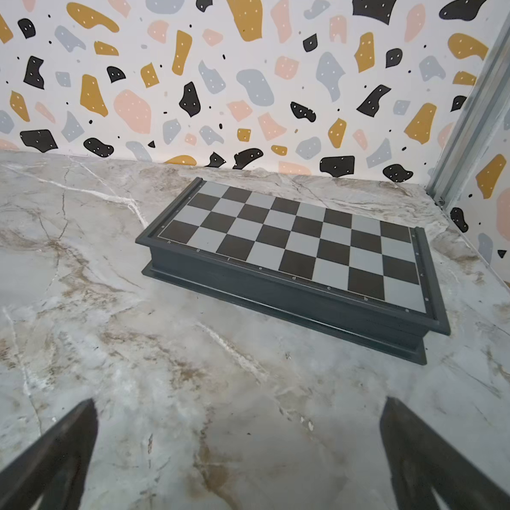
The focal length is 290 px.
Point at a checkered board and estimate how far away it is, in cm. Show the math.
Location: (345, 253)
Edge pixels: (173, 212), (418, 272)
Apparent size = sqrt((418 - 173)**2 + (272 - 212)**2) = 252 px
Physical size ~ 22.5 cm
Distance = focal length * physical size / apparent size = 290 * 22.5 / 252 = 25.9 cm
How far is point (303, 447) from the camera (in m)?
0.174
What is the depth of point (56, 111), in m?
0.454
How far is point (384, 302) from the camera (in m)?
0.213
